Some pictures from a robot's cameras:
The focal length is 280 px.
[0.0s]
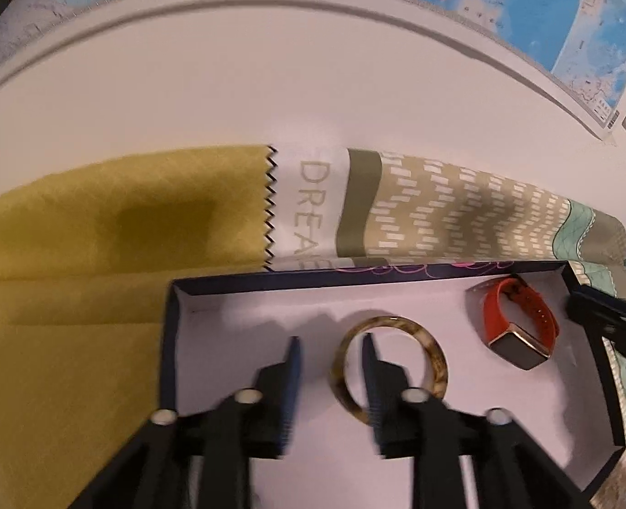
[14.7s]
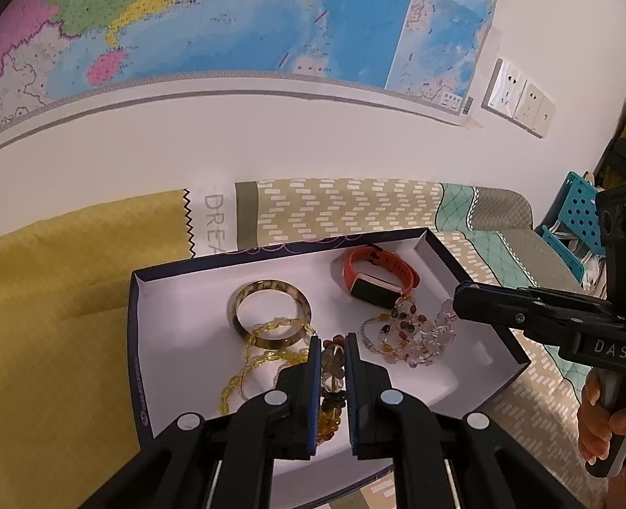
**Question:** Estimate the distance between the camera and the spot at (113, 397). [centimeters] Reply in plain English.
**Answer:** Roughly 14.1 cm from the viewpoint.

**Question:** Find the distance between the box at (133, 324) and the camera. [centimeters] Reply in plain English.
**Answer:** 16.1 cm from the camera.

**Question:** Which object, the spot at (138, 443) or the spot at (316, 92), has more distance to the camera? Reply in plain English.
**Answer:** It would be the spot at (316, 92).

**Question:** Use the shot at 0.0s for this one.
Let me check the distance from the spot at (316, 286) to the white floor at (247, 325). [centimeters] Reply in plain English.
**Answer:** Close to 4.0 cm.

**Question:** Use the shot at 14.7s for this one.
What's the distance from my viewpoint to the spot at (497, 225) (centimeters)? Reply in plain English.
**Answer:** It's roughly 47.8 cm from the lens.

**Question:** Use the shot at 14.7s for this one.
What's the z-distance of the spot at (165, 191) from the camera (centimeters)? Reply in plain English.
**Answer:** Roughly 24.6 cm.

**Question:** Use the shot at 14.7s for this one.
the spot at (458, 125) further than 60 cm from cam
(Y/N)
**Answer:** N.

